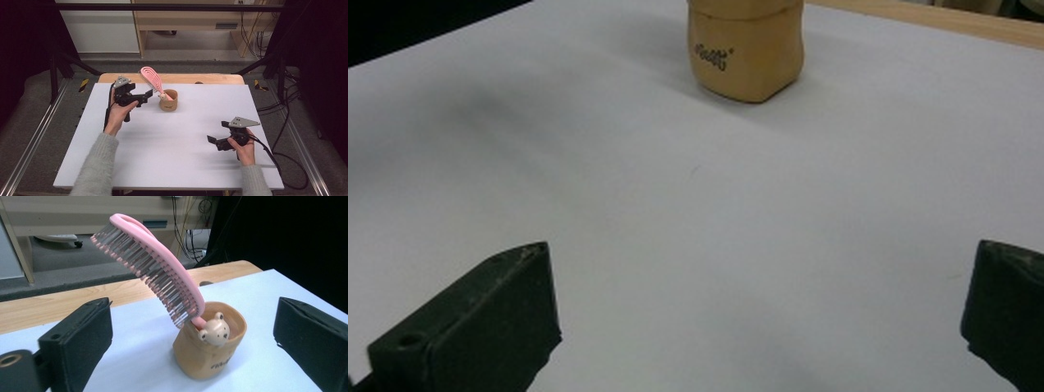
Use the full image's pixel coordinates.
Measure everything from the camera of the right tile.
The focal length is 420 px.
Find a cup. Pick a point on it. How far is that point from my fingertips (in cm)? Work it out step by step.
Where the fingertips would meet: pixel (753, 252), depth ~ 11.2 cm
Cup: pixel (746, 47), depth ~ 26.6 cm
Forward = object depth - fingertip depth = 26.6 - 11.2 = 15.4 cm
Right of the fingertips ~ 0.8 cm
Down from the fingertips ~ -12.2 cm
Total distance = sqrt(forward**2 + right**2 + down**2) = sqrt(15.4**2 + 0.8**2 + (-12.2)**2) = 19.7 cm
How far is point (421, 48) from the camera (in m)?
0.475
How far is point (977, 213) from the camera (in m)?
0.199
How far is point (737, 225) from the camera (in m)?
0.215
